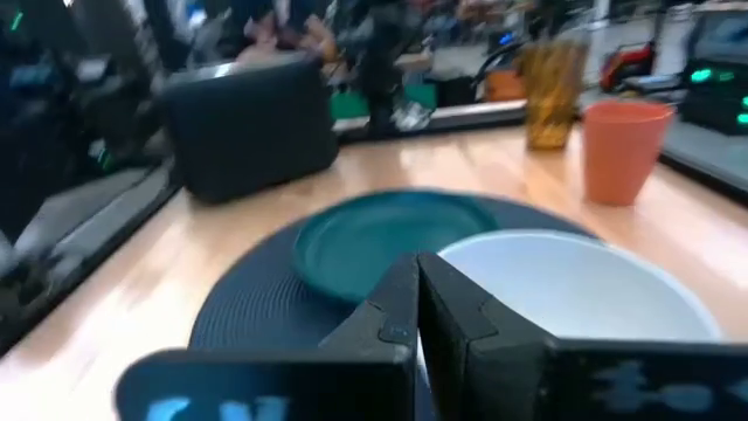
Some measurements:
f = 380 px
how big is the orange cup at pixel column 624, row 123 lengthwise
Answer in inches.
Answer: 4.6
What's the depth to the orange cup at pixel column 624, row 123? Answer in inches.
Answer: 14.8
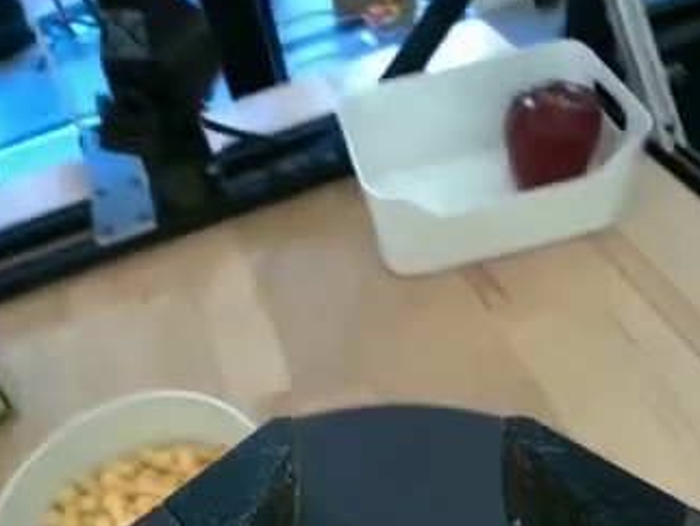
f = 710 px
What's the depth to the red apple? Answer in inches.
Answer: 19.0
